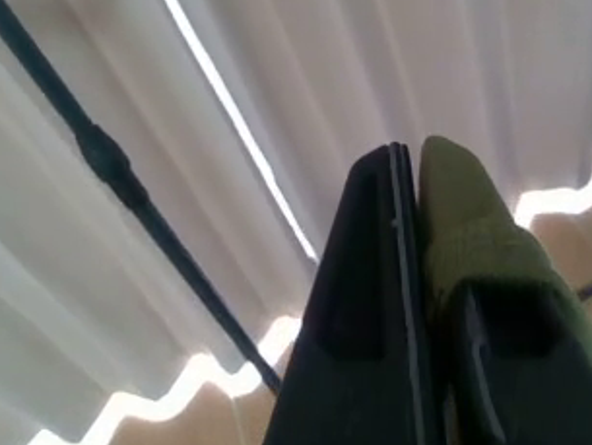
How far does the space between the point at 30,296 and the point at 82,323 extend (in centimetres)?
12.0

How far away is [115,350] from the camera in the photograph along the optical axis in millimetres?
1275

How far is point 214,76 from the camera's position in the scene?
35.30 inches

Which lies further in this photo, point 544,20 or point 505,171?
point 505,171

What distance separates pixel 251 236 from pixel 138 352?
362mm

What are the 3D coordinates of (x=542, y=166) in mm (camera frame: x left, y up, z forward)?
(-512, 117, 1259)

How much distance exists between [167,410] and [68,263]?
1.645 ft

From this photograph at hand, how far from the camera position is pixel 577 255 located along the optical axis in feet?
4.292

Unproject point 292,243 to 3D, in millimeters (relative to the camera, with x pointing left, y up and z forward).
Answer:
(4, -39, 1188)

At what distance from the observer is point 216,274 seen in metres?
1.181

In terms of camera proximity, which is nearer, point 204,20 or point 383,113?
point 204,20

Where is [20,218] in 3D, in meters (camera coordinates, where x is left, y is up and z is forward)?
(0.401, 0.007, 0.977)

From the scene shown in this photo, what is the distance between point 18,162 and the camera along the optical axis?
91.4 cm

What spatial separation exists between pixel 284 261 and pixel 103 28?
0.561 meters

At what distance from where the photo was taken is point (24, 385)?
1.255 metres

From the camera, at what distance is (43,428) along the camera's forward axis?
1.370 meters

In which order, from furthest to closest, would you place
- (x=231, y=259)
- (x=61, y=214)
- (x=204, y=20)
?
(x=231, y=259), (x=61, y=214), (x=204, y=20)

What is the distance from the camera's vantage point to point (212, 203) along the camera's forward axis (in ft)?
3.536

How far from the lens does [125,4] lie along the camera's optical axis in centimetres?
78.8

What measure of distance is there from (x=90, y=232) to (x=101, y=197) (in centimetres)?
9.4

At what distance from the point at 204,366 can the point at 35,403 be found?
0.328 meters

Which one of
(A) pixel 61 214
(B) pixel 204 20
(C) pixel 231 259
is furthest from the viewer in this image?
(C) pixel 231 259

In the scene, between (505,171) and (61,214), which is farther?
(505,171)
